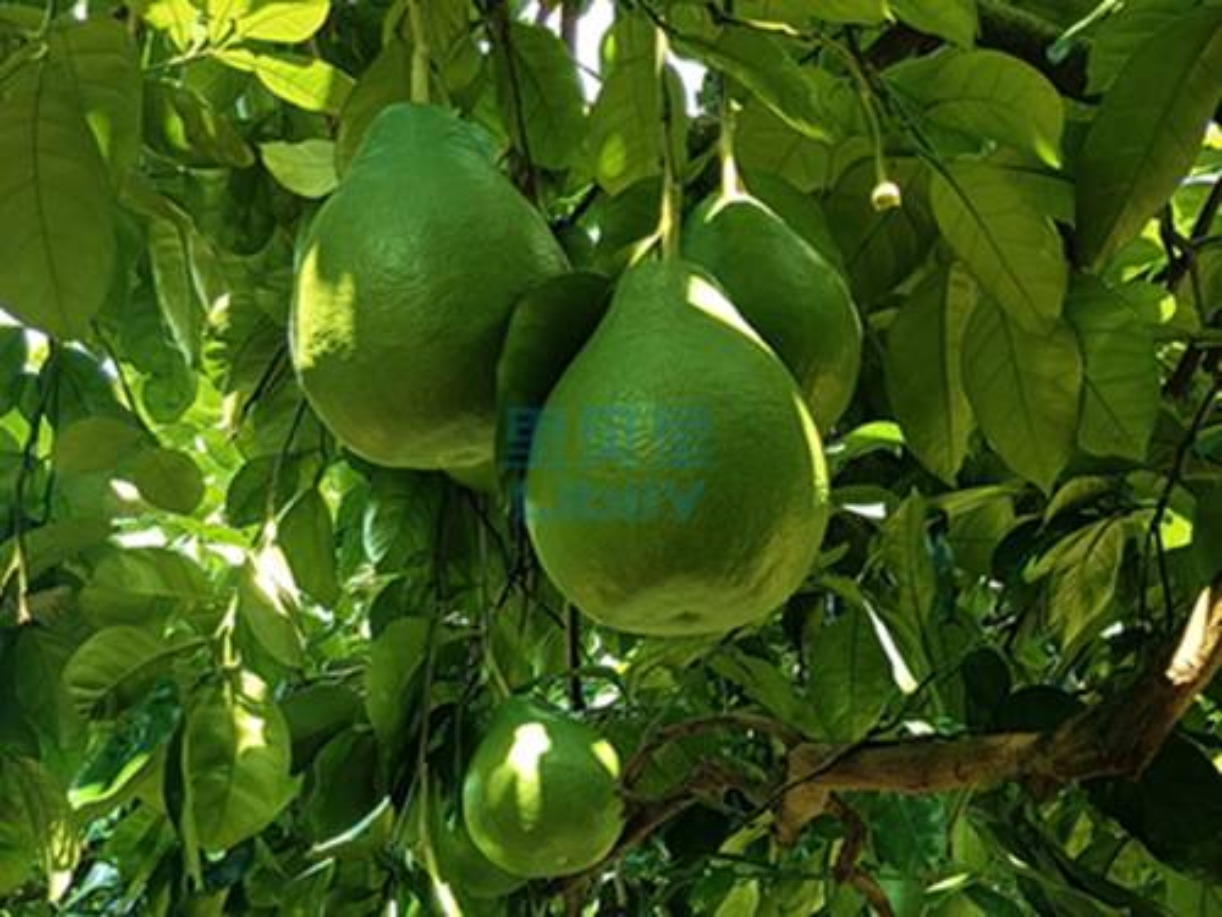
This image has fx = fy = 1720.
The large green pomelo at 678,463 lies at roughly seventy-eight centimetres from the camera.
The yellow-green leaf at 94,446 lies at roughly one hundred twenty-nine centimetres from the camera.
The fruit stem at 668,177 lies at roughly eighty-four centimetres from the camera.
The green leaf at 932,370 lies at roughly one hundred seven centimetres from the camera.
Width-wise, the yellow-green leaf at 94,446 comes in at four centimetres.
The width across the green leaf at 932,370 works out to five centimetres.
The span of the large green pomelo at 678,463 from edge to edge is seventeen centimetres.
